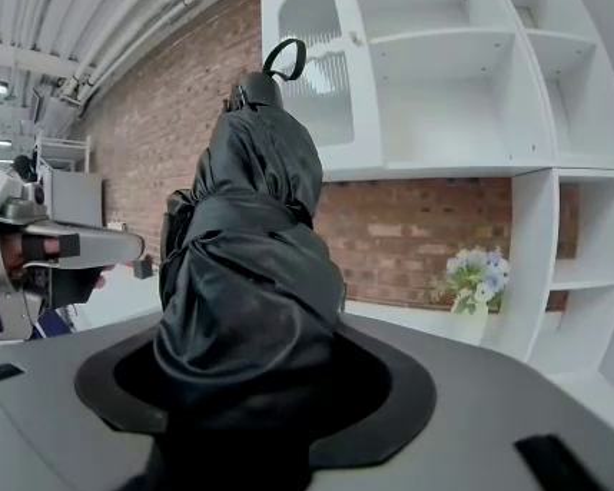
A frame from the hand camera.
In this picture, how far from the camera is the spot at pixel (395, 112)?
Roughly 61.3 cm

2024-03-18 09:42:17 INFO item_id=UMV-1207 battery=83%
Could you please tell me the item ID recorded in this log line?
UMV-1207

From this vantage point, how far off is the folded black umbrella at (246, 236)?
Roughly 8.1 cm

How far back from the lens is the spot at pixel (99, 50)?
Roughly 84.1 cm

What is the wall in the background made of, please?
Reddish-brown brick

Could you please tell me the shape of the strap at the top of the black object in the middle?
The strap forms a rounded loop.

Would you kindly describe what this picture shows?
A folded black umbrella stands upright in the foreground, with white shelving, a brick wall and a bunch of pale flowers behind it.

